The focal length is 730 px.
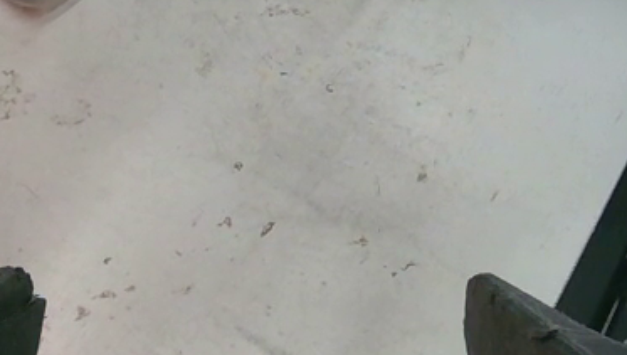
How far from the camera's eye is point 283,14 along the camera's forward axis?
0.49 m

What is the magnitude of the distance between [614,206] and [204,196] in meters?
0.24

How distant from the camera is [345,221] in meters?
0.42

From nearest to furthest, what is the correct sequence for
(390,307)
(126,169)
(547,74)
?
(390,307) < (126,169) < (547,74)

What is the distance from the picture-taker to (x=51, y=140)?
441mm

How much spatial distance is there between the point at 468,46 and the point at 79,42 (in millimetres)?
254

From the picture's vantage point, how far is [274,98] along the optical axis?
45.8cm

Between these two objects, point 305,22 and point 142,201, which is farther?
point 305,22

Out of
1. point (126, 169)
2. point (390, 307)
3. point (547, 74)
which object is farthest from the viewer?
point (547, 74)

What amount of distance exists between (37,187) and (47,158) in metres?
0.02

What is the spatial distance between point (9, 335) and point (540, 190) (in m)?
0.35

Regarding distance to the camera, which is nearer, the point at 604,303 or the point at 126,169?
the point at 604,303

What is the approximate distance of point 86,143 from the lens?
44.0cm

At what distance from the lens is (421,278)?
0.40m

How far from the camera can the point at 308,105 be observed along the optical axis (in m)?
0.46

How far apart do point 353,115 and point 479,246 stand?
0.11m

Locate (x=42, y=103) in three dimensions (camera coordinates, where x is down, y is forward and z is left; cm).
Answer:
(-4.7, 45.4, 17.2)

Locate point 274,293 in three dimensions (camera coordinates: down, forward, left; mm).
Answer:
(64, 397, 22)

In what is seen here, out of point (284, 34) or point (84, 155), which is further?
point (284, 34)

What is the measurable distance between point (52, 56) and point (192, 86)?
97 millimetres

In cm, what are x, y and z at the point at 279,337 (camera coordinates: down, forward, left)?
(8.5, 38.6, 1.9)

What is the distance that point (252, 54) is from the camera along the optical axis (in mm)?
473

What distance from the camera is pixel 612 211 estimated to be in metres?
0.43
